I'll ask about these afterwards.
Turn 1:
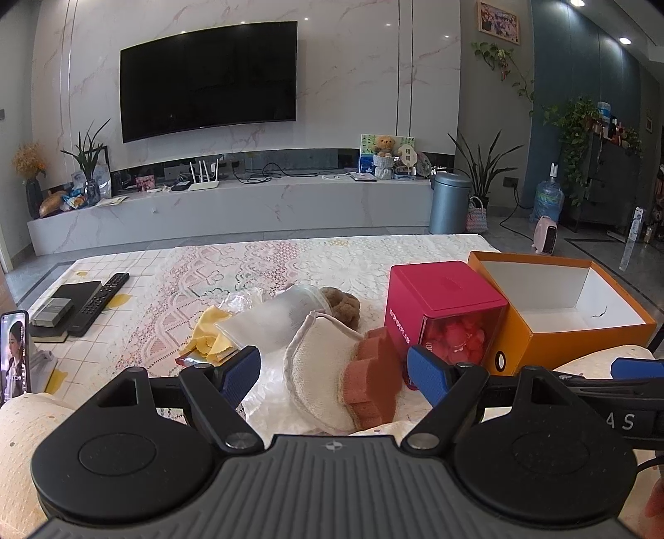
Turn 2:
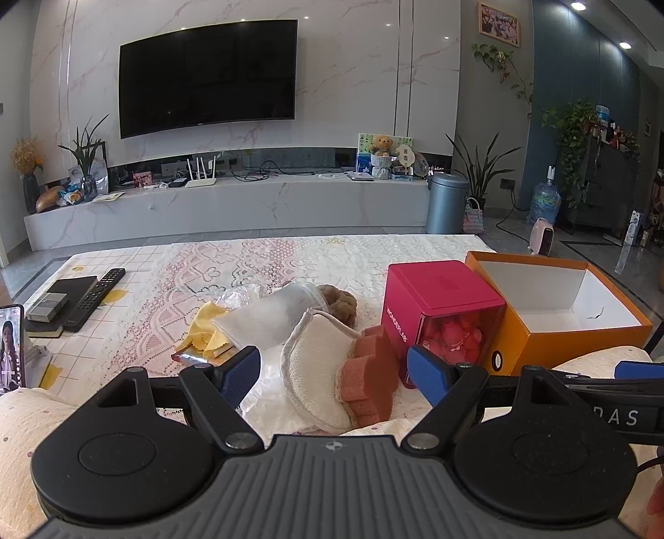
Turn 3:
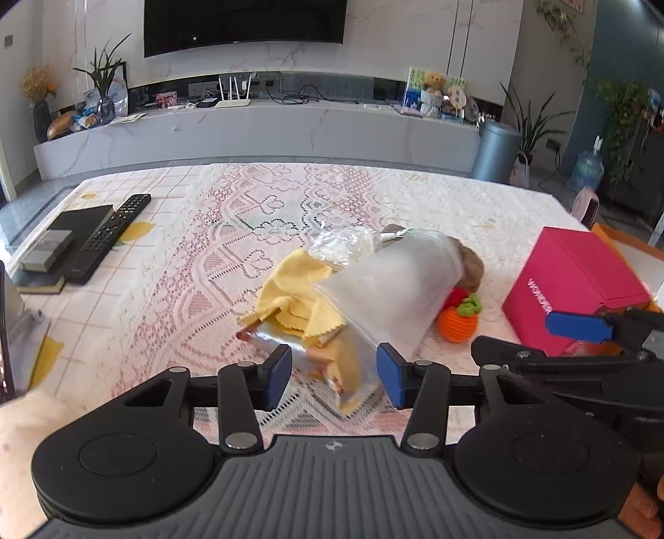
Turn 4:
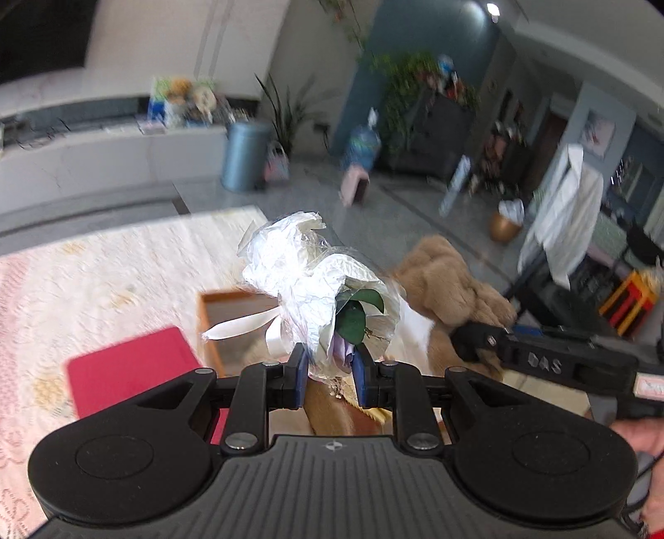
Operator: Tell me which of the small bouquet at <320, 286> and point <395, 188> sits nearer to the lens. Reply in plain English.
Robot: The small bouquet at <320, 286> is nearer the lens.
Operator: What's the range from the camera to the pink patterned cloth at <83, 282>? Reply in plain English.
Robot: Around 1.2 feet.
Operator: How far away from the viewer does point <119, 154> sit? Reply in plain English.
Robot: Approximately 4.0 feet.
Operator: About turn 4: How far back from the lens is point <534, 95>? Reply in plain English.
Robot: Somewhere near 13.0 feet.
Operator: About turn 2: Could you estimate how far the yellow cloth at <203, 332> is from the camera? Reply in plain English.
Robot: Approximately 1.3 feet.
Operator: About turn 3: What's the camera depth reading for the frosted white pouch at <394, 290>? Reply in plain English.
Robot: Roughly 0.8 feet from the viewpoint.
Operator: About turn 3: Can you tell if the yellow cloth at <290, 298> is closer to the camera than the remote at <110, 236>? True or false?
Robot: true
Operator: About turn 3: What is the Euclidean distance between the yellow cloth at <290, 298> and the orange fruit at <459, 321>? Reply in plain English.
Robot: It comes to 0.5 feet.
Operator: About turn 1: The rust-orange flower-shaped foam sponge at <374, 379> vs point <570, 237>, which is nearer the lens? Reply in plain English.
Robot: The rust-orange flower-shaped foam sponge at <374, 379>.
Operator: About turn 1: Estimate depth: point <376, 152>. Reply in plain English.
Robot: Looks like 6.3 feet.
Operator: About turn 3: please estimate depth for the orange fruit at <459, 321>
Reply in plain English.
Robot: Depth: 0.9 feet.
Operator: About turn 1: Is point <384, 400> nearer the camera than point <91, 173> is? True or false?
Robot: true
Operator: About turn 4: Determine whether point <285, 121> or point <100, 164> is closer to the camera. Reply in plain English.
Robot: Looks like point <100, 164>.
